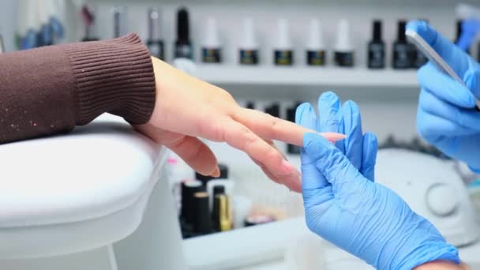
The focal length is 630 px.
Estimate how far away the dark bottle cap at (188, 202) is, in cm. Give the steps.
Opposite edges: (192, 180), (192, 222)
True size ≈ 6.7 cm
Size in pixels = 222 - 180 = 42 px
Depth = focal length · true size / size in pixels = 630 · 6.7 / 42 = 100.5 cm
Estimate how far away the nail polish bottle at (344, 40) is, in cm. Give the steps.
Opposite edges: (344, 19), (343, 67)
True size ≈ 11.4 cm
Size in pixels = √((344 - 343)² + (67 - 19)²) = 48 px
Depth = focal length · true size / size in pixels = 630 · 11.4 / 48 = 149.6 cm
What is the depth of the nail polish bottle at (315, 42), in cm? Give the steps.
Opposite edges: (315, 18), (315, 65)
True size ≈ 11.2 cm
Size in pixels = 65 - 18 = 47 px
Depth = focal length · true size / size in pixels = 630 · 11.2 / 47 = 150.1 cm
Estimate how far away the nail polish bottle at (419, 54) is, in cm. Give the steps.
Opposite edges: (407, 22), (418, 67)
True size ≈ 11.1 cm
Size in pixels = √((418 - 407)² + (67 - 22)²) = 46 px
Depth = focal length · true size / size in pixels = 630 · 11.1 / 46 = 152.0 cm
